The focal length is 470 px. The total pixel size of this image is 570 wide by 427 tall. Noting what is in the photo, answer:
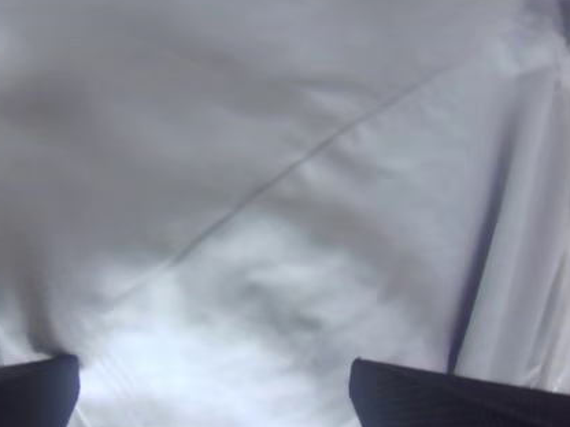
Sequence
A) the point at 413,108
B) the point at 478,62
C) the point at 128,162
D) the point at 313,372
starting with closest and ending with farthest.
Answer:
the point at 128,162 < the point at 313,372 < the point at 413,108 < the point at 478,62

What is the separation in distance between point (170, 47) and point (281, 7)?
0.190ft

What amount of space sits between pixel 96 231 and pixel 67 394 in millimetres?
48

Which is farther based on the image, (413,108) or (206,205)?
(413,108)

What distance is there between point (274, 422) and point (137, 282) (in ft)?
0.247

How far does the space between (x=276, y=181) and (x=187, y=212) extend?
3.8cm

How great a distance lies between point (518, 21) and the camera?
1.109ft

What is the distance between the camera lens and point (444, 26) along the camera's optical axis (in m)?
0.268

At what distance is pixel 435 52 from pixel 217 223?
17.8cm

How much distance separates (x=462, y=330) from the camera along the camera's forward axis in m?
0.246

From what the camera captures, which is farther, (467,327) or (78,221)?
(467,327)

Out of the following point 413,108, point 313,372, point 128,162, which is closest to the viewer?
point 128,162

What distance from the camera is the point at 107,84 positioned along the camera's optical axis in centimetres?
13.4

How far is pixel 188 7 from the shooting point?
0.507ft

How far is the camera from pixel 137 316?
0.440ft

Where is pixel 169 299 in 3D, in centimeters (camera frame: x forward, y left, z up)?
(14.1, 3.6, -2.6)

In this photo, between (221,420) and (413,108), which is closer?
(221,420)

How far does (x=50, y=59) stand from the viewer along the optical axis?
0.403 ft

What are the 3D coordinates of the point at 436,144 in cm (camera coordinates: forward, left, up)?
(24.4, -8.2, 3.8)

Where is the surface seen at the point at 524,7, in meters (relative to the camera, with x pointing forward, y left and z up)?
(0.356, -0.219, 0.185)

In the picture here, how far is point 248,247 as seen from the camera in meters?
0.162

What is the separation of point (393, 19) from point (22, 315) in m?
0.220

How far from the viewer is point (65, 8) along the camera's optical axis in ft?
0.415
